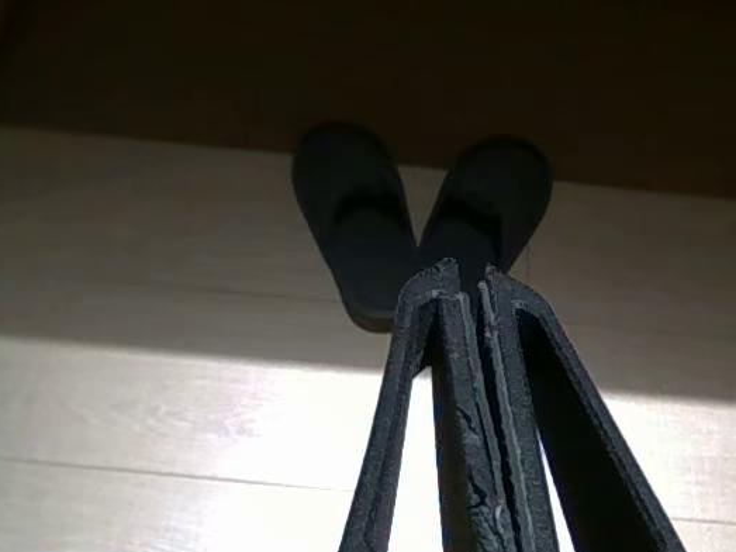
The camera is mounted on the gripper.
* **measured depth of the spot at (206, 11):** 112 cm
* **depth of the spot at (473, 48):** 110 cm
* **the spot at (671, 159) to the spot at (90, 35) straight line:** 68 cm
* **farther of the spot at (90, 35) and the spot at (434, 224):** The spot at (90, 35)
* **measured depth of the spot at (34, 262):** 89 cm
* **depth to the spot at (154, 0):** 113 cm
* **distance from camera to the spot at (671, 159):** 101 cm
